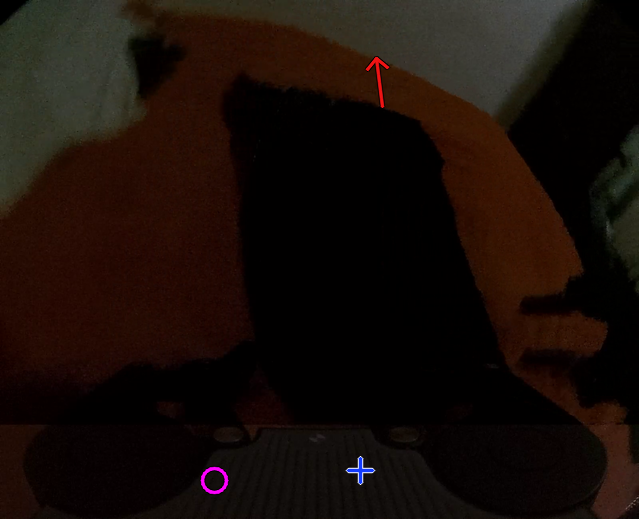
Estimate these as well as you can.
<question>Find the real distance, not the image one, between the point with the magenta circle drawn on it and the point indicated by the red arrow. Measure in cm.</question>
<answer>125.3 centimetres</answer>
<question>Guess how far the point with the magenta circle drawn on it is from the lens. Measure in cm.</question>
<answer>4.8 centimetres</answer>
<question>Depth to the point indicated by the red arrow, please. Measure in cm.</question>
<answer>92.5 centimetres</answer>
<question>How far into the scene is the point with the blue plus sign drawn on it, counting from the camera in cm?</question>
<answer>5.3 centimetres</answer>
